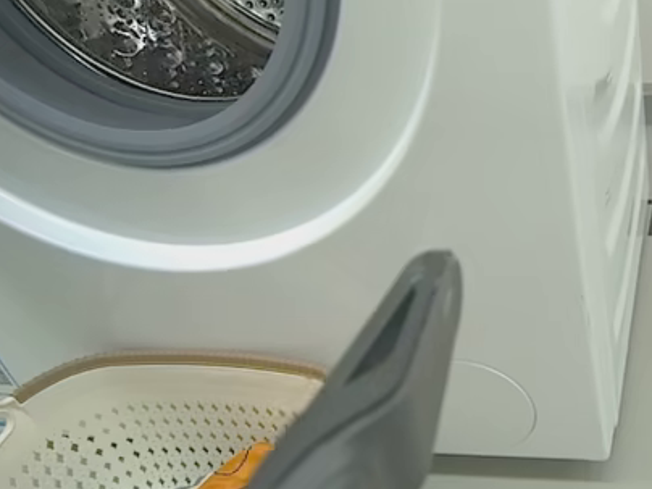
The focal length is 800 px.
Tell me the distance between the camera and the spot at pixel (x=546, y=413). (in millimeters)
583
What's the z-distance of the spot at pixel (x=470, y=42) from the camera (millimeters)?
442
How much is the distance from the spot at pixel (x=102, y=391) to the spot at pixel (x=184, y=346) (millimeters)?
81
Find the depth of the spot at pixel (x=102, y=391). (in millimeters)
700
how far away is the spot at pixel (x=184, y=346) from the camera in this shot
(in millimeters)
669
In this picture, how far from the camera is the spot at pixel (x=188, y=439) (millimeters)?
704
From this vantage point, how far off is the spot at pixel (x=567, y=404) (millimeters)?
570
